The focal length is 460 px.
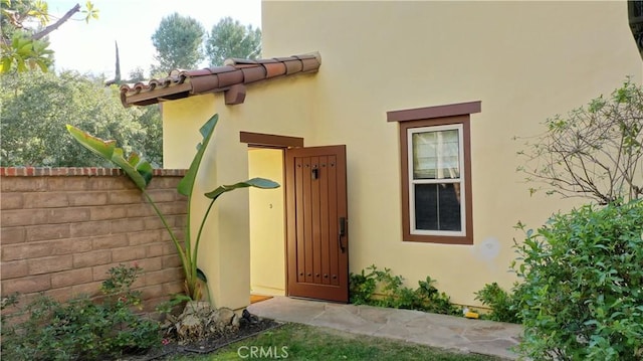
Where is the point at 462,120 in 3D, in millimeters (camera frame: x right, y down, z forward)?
(1955, -835, 6301)

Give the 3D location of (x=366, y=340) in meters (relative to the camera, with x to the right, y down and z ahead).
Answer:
(0.51, 1.81, 5.16)

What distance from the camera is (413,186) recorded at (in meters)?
6.71

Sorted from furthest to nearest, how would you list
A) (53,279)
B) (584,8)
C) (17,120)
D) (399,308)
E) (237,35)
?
1. (237,35)
2. (17,120)
3. (399,308)
4. (584,8)
5. (53,279)

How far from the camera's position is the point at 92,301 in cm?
484

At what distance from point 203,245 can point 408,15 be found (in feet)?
14.5

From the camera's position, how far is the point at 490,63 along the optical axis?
608cm

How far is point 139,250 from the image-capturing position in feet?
17.6

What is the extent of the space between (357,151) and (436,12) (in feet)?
7.58

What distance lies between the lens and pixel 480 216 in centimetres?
612

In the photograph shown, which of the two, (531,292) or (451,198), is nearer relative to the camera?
(531,292)

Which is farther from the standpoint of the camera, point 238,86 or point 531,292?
point 238,86

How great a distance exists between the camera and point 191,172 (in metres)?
5.52

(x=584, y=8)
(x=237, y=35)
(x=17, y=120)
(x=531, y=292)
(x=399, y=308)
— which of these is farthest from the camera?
(x=237, y=35)

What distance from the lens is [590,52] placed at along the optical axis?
17.9 ft

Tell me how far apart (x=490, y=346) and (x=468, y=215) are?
191 cm

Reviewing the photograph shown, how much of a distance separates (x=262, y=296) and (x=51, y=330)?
3.71 meters

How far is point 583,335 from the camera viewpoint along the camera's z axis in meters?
2.52

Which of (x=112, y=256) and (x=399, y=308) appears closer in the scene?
(x=112, y=256)

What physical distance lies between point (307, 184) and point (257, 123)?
1.34 meters

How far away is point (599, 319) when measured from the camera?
239 cm

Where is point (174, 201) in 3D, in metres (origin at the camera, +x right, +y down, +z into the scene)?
(-1.88, 0.27, 5.81)

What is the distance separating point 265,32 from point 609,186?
5.94 m
